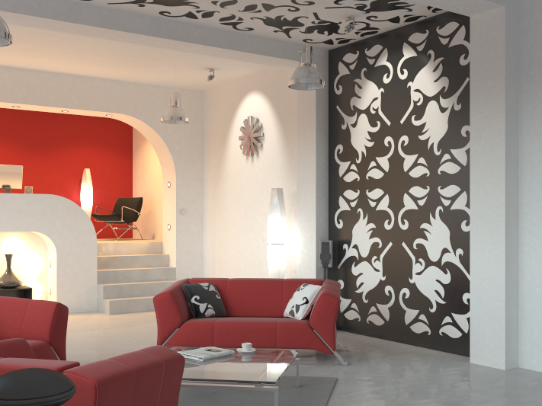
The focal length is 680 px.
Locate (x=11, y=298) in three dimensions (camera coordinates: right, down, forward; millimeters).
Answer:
(-2179, 803, 5731)

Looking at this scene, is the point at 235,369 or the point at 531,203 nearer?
the point at 235,369

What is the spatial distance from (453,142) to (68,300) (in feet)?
20.0

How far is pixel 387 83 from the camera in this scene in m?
7.65

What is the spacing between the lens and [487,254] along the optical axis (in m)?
6.22

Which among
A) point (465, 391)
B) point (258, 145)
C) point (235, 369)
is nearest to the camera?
point (235, 369)

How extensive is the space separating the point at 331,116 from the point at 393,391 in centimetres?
409

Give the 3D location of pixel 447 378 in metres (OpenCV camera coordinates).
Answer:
(1.52, 1.51, 5.73)

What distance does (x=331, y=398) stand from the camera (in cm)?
511

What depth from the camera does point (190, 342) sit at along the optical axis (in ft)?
20.9

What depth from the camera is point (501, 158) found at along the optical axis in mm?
6105

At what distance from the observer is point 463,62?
266 inches

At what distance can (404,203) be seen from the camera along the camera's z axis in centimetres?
739

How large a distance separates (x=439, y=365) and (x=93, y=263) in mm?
5809

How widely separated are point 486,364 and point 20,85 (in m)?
7.25

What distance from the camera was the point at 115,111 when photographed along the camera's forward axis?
10433mm

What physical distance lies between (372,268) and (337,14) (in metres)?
2.87

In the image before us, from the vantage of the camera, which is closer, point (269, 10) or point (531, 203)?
point (531, 203)

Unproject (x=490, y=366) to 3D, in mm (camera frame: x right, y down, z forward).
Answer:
(2030, 1509, 6161)

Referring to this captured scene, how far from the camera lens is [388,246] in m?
7.59

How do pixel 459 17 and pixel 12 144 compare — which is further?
pixel 12 144

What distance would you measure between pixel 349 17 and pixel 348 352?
350cm

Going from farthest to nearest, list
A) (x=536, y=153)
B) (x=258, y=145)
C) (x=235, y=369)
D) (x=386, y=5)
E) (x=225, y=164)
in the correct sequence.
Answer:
(x=225, y=164), (x=258, y=145), (x=386, y=5), (x=536, y=153), (x=235, y=369)
